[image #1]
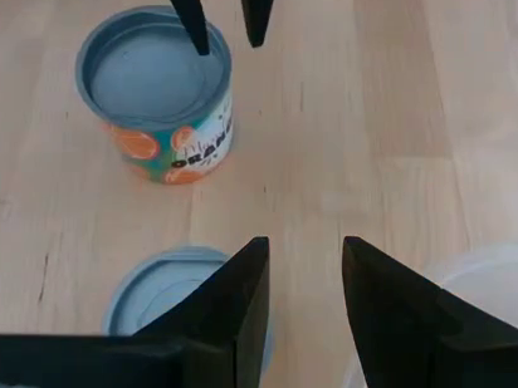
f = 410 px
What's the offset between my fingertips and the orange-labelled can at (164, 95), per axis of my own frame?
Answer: left by 2.1 in, up by 1.2 in, forward by 3.0 in
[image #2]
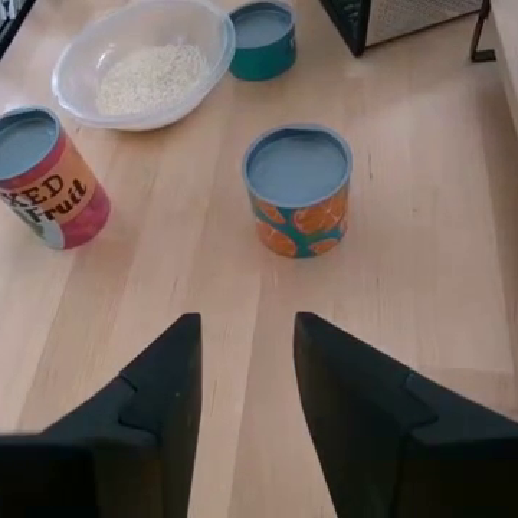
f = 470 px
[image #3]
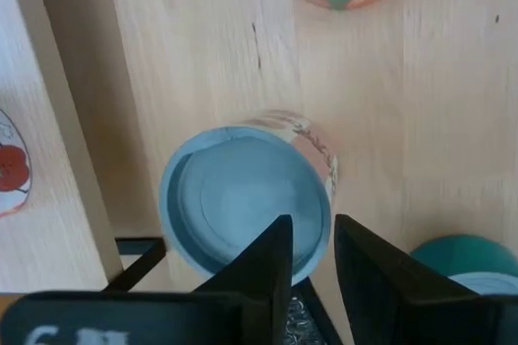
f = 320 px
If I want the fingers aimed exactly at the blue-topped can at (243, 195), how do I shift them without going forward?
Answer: left by 1.0 in, up by 0.3 in
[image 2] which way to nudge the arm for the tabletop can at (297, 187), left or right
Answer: right
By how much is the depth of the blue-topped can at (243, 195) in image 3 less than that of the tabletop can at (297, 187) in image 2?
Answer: 6.1 in
